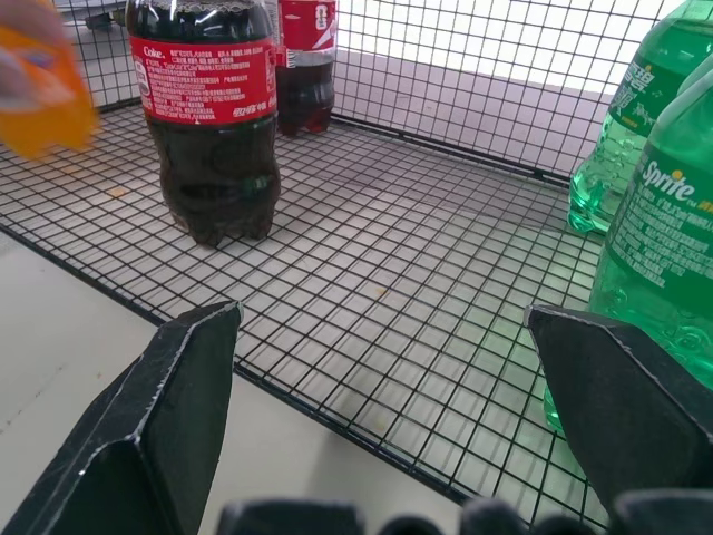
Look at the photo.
the spot at 618,388 further than 3 centimeters from cam
a. No b. Yes

b. Yes

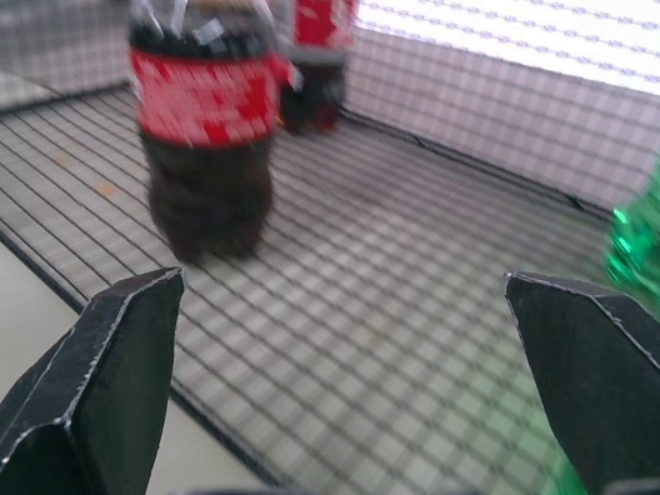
the spot at 658,275 further than 50 centimeters from cam
a. Yes b. No

b. No

